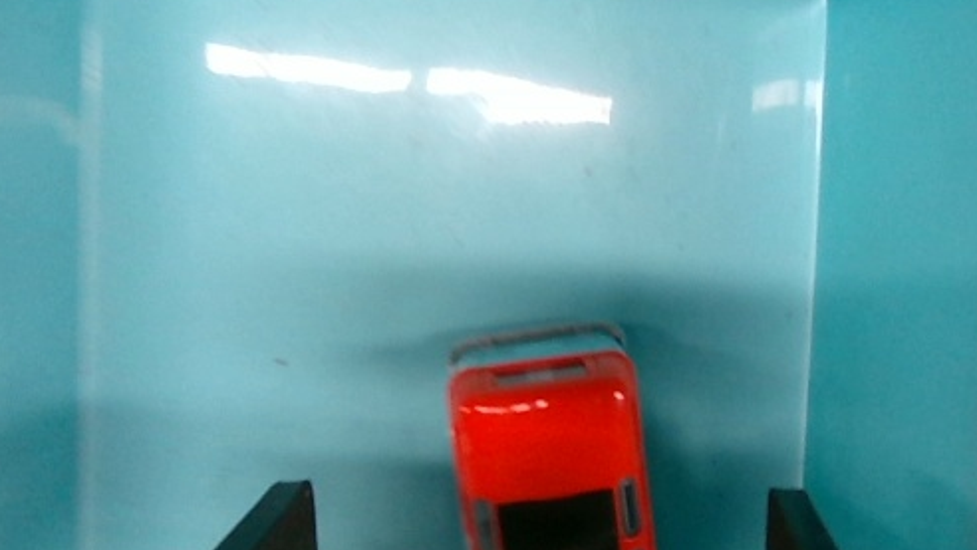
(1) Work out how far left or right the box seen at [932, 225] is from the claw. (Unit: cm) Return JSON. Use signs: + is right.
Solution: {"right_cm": 8.7}
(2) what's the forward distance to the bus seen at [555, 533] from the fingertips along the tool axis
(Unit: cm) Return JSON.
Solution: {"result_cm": 1.6}
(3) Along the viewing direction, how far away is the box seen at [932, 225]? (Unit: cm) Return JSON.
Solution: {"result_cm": 17.4}
